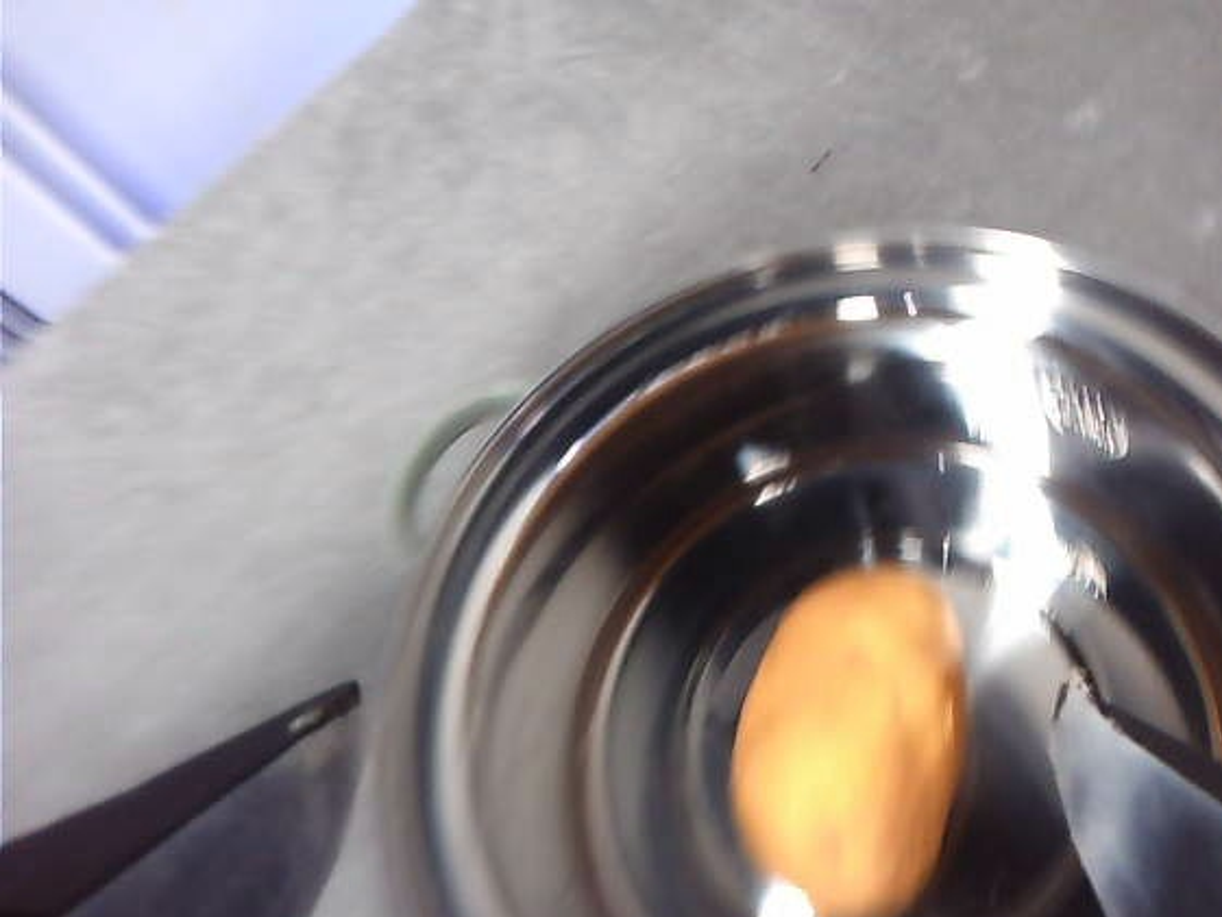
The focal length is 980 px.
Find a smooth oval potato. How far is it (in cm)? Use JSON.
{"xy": [850, 743], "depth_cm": 24.8}
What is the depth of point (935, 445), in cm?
29.1
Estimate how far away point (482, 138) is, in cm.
55.8
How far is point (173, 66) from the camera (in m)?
1.14
